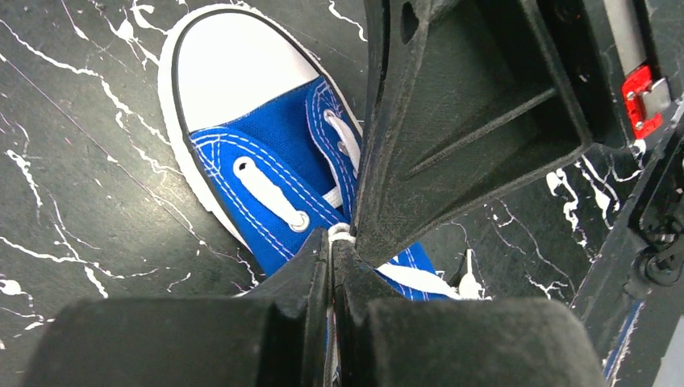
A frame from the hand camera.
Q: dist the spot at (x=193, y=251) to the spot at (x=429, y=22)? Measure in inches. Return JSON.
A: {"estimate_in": 6.0}
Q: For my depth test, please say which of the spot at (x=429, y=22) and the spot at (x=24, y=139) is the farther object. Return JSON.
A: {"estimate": "spot at (x=24, y=139)"}
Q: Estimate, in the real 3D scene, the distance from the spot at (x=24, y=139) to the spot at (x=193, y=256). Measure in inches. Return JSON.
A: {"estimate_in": 3.6}
